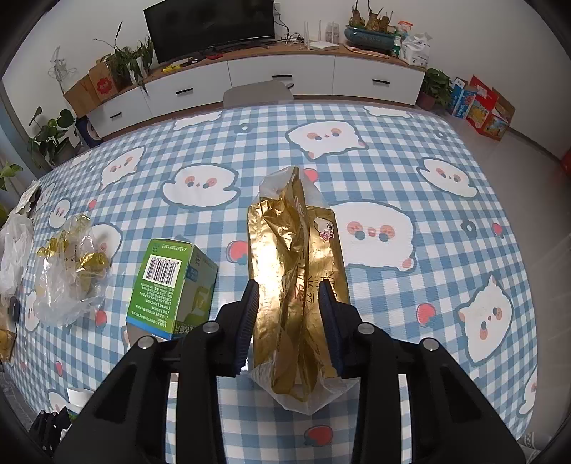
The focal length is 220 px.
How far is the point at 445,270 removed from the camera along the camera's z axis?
0.613 ft

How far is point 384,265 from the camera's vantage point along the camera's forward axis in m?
0.19

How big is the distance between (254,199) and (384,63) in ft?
4.06

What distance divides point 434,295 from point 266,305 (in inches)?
6.38

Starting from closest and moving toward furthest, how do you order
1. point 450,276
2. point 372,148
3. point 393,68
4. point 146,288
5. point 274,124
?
point 146,288 → point 450,276 → point 372,148 → point 274,124 → point 393,68

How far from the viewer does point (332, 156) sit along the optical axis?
10.35 inches

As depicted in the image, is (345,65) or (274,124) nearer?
(274,124)

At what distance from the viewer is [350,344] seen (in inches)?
2.79

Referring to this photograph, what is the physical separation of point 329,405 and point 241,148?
303 millimetres

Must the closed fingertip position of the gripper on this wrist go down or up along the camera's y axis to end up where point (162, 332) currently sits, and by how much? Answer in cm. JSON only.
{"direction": "down", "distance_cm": 3.3}

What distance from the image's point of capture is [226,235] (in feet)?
0.70

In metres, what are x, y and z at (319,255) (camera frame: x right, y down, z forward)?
(0.024, 0.019, 0.181)

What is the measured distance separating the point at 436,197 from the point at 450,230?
0.156 feet

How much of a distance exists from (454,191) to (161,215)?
0.38m

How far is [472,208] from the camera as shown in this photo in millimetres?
224

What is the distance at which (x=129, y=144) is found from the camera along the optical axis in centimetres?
31.1

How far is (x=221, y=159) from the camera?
26.6cm

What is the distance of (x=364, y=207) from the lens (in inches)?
8.84

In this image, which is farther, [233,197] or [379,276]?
[233,197]

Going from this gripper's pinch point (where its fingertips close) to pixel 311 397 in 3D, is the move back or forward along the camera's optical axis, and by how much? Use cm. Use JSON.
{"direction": "back", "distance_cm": 3.6}

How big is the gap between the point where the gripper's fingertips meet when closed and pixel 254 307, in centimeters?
3.5

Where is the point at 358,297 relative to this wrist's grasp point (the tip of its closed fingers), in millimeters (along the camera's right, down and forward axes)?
(58, 20, 51)

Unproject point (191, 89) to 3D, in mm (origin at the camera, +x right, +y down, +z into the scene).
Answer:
(-573, -822, 973)

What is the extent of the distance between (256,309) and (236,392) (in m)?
0.10

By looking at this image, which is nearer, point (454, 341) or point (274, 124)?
point (454, 341)

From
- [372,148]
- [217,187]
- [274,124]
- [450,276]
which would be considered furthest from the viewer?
[274,124]

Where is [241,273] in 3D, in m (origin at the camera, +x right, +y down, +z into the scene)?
(-0.045, 0.037, 0.193)
